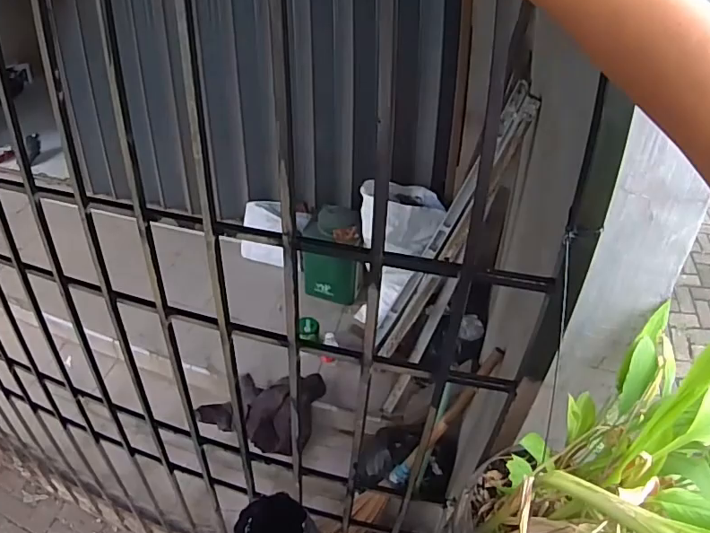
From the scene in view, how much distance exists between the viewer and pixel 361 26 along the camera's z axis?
1.948 metres

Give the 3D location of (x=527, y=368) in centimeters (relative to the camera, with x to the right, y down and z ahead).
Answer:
(24.0, 14.3, 72.8)

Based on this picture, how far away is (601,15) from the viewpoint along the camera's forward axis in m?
0.250

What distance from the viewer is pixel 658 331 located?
0.693 meters

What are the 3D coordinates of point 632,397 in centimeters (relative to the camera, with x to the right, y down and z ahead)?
(38.8, 18.8, 68.1)

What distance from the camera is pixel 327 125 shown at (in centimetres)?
216.4

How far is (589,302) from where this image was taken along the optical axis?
742 mm

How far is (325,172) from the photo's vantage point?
226.7 cm

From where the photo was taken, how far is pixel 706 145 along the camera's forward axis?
230mm

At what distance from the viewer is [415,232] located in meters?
2.142

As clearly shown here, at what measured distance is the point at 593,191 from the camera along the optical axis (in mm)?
543
